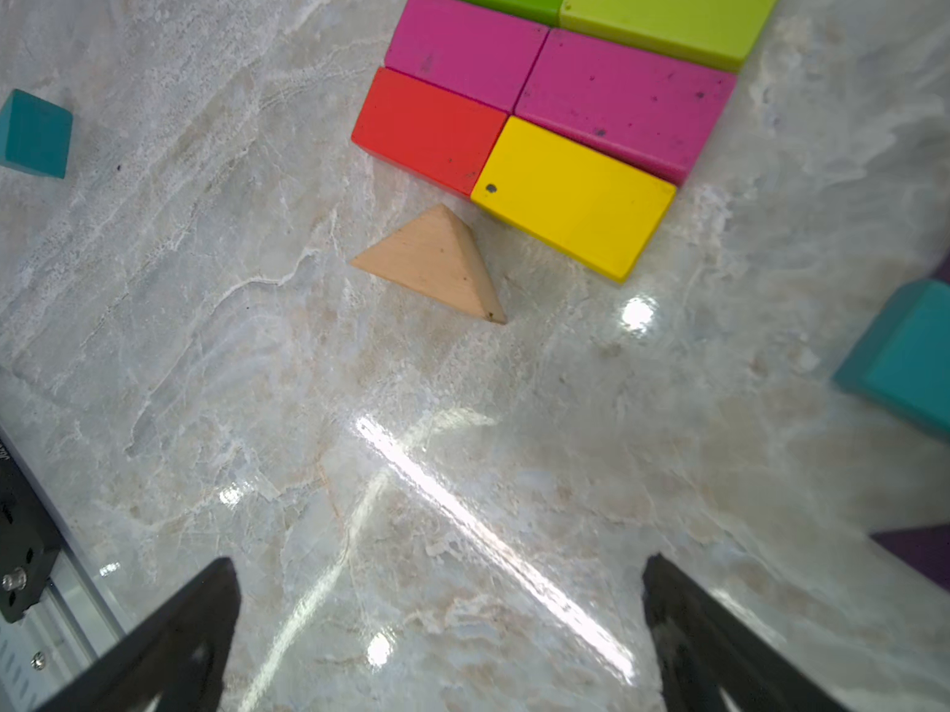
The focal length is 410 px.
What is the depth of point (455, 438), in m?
0.167
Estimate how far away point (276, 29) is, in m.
0.207
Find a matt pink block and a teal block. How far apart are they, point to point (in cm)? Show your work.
Matt pink block: at (638, 104), depth ≈ 13.1 cm
Teal block: at (28, 140), depth ≈ 25.5 cm
Offset across the image ≈ 32.3 cm
Depth offset = 25.5 − 13.1 = 12.4 cm
Straight-line distance = √(offset across the image² + depth offset²) = √(32.3² + 12.4²) = 34.6 cm
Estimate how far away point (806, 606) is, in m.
0.125
